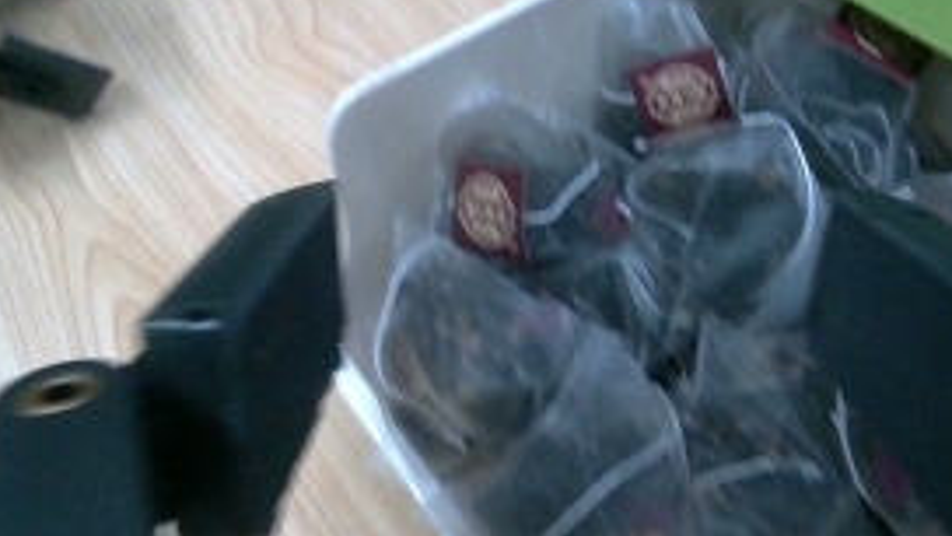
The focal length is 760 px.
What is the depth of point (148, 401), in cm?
6.8
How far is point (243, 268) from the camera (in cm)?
7.7
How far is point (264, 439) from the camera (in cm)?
7.3
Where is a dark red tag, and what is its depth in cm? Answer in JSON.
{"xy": [680, 99], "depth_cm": 17.5}
